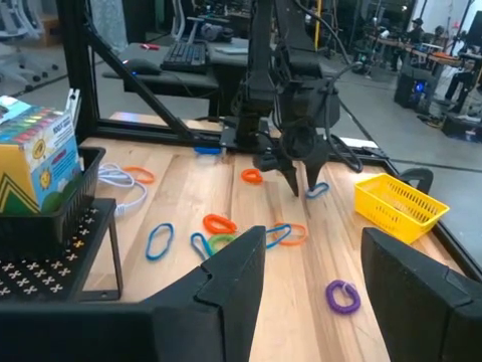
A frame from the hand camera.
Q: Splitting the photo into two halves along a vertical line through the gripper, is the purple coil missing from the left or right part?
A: Left.
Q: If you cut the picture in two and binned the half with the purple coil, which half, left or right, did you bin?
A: Right.
